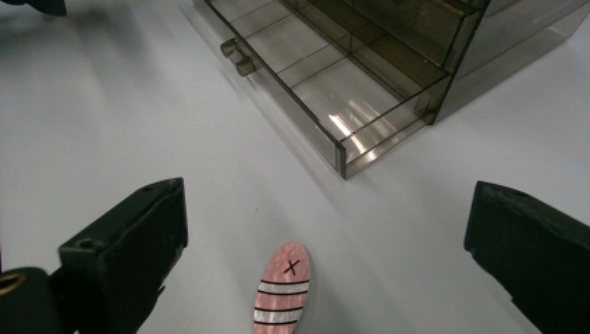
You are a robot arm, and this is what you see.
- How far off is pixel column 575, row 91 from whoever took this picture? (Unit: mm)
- Somewhere near 185mm.
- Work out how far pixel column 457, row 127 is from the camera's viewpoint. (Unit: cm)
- Somewhere near 18.1cm.
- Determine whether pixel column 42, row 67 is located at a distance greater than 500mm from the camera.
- Nope
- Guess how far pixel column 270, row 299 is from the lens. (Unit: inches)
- It's roughly 5.4in from the lens.
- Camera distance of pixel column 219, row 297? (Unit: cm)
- That's 14.4cm.
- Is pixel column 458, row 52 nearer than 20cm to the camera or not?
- Yep
